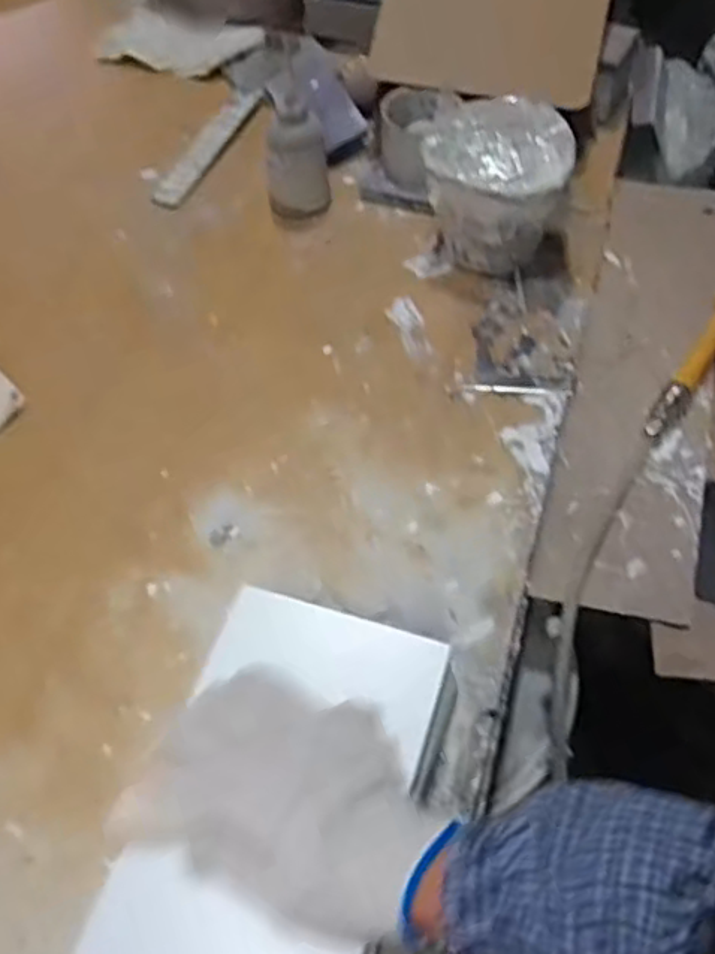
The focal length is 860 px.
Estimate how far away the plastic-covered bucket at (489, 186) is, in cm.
80.5
